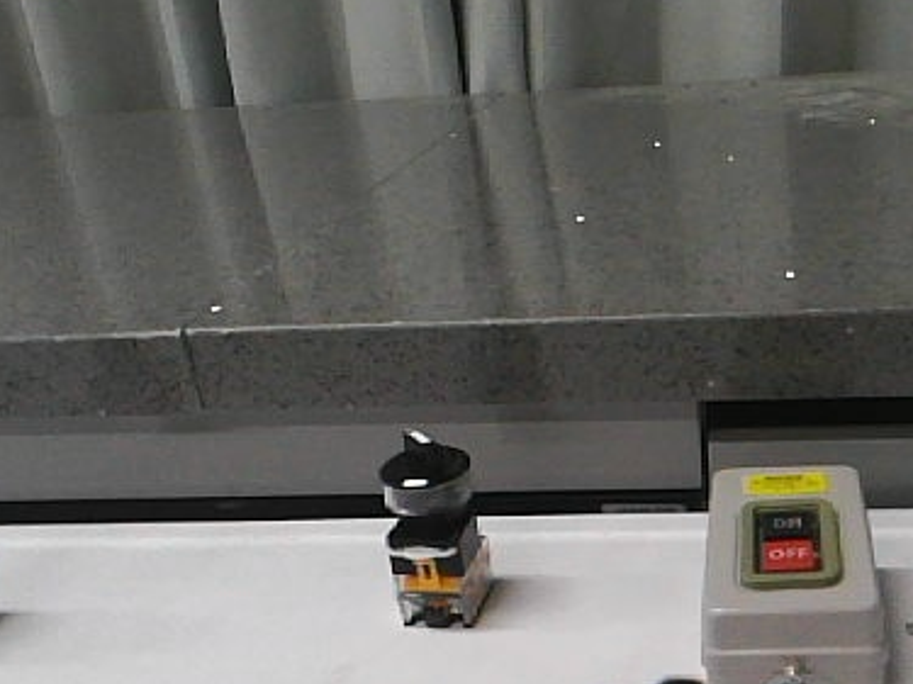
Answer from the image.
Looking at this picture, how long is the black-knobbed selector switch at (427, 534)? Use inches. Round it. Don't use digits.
three inches
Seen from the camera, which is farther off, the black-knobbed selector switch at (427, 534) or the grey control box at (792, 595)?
the black-knobbed selector switch
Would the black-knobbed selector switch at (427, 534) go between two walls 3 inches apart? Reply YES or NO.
YES
